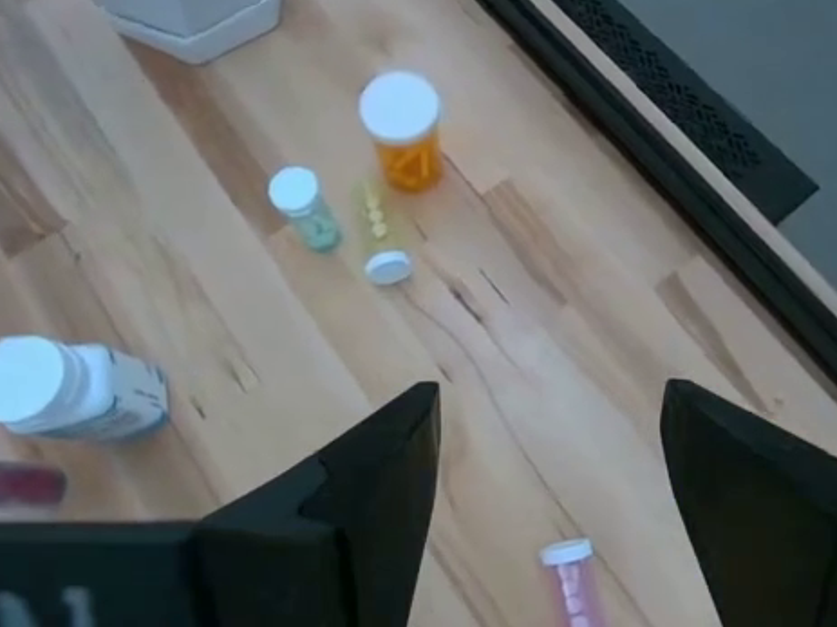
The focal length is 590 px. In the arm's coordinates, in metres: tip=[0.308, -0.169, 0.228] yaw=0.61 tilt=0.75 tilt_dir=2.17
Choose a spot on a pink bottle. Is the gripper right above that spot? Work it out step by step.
Pink bottle: pixel (568, 580)
Spot straight below the gripper: (515, 503)
Offset right in the image ~ 0.028 m
Offset up in the image ~ -0.039 m
Image right, in the arm's axes = (cos(yaw), sin(yaw)) = (cos(0.61), sin(0.61)) = (0.820, 0.573)
Image up, in the arm's axes = (-sin(yaw), cos(yaw)) = (-0.573, 0.820)
Move = offset right * image right + offset up * image up = 0.028 * (0.820, 0.573) + (-0.039) * (-0.573, 0.820) = (0.045, -0.016) m
Goal = tip + move = (0.308, -0.169) + (0.045, -0.016) = (0.353, -0.185) m
Distance to move = sqrt(0.045**2 + (-0.016)**2) = 0.048 m
Lined up (within 0.02 m)? 0.048 >= 0.02, so no
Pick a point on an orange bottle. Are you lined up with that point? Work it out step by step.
Orange bottle: pixel (402, 132)
Spot straight below the gripper: (515, 503)
Offset right in the image ~ -0.062 m
Offset up in the image ~ 0.186 m
Image right, in the arm's axes = (cos(yaw), sin(yaw)) = (cos(0.61), sin(0.61)) = (0.820, 0.573)
Image up, in the arm's axes = (-sin(yaw), cos(yaw)) = (-0.573, 0.820)
Move = offset right * image right + offset up * image up = -0.062 * (0.820, 0.573) + 0.186 * (-0.573, 0.820) = (-0.157, 0.117) m
Goal = tip + move = (0.308, -0.169) + (-0.157, 0.117) = (0.151, -0.052) m
Distance to move = sqrt((-0.157)**2 + 0.117**2) = 0.196 m
Lined up (within 0.02 m)? 0.196 >= 0.02, so no
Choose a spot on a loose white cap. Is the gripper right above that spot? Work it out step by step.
Loose white cap: pixel (387, 266)
Spot straight below the gripper: (515, 503)
Offset right in the image ~ -0.075 m
Offset up in the image ~ 0.130 m
Image right, in the arm's axes = (cos(yaw), sin(yaw)) = (cos(0.61), sin(0.61)) = (0.820, 0.573)
Image up, in the arm's axes = (-sin(yaw), cos(yaw)) = (-0.573, 0.820)
Move = offset right * image right + offset up * image up = -0.075 * (0.820, 0.573) + 0.130 * (-0.573, 0.820) = (-0.136, 0.064) m
Goal = tip + move = (0.308, -0.169) + (-0.136, 0.064) = (0.172, -0.105) m
Distance to move = sqrt((-0.136)**2 + 0.064**2) = 0.150 m
Lined up (within 0.02 m)? 0.150 >= 0.02, so no
